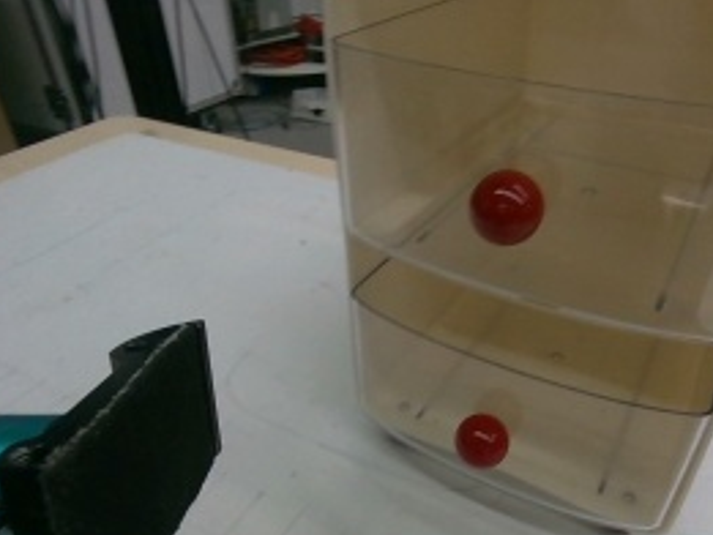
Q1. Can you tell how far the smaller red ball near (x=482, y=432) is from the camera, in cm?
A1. 18.5 cm

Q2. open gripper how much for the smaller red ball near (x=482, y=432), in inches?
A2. 0.6 in

